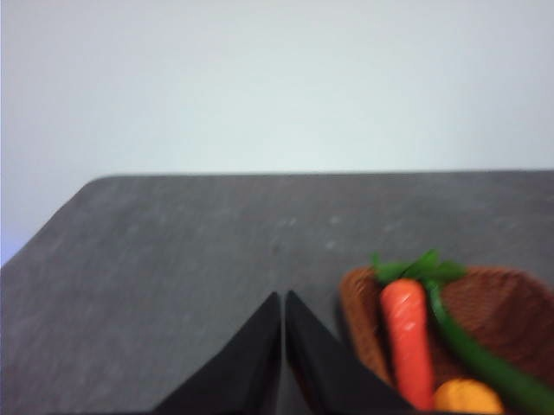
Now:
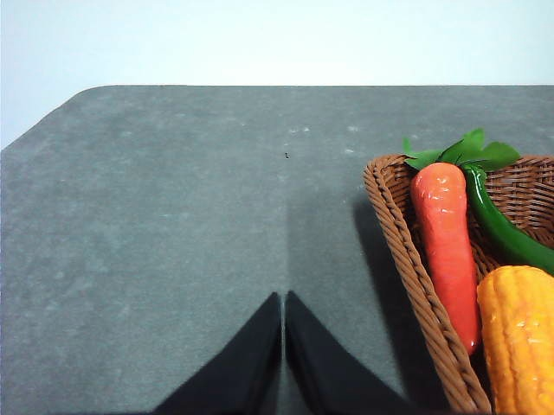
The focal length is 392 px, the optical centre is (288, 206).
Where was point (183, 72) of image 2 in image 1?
[183, 162]
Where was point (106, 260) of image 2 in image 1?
[121, 366]
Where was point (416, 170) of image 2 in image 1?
[383, 284]
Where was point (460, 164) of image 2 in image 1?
[420, 278]
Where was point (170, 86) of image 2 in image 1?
[171, 175]
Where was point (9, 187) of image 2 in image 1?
[30, 289]
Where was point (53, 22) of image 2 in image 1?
[66, 122]
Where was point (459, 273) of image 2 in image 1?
[417, 384]
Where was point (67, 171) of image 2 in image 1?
[82, 272]
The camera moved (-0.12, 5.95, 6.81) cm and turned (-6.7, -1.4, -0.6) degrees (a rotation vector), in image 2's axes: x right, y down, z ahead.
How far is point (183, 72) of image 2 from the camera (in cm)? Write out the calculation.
Match in image 1: (183, 162)
Lens distortion: small
With the camera's turn undone = (183, 162) rotated by (6.7, 1.4, 0.6) degrees = (192, 114)
Shift in y = 114 − 72 = 42 px
Pixels from centre = 114 − 206 = -92 px
Depth = (focal length × move down − pixels from centre × move ahead) / shift = (392 × 5.95 − (-92) × 6.81) / 42 = (2332.4 − (-626.52)) / 42 = 2958.92 / 42 = 70.5 cm
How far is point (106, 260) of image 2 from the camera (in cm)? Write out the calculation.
Match in image 1: (121, 366)
Lens distortion: small
With the camera's turn undone = (121, 366) rotated by (6.7, 1.4, 0.6) degrees = (137, 312)
Shift in y = 312 − 260 = 52 px
Pixels from centre = 312 − 206 = 106 px
Depth = (focal length × move down − pixels from centre × move ahead) / shift = (392 × 5.95 − 106 × 6.81) / 52 = (2332.4 − 721.86) / 52 = 1610.54 / 52 = 31.0 cm
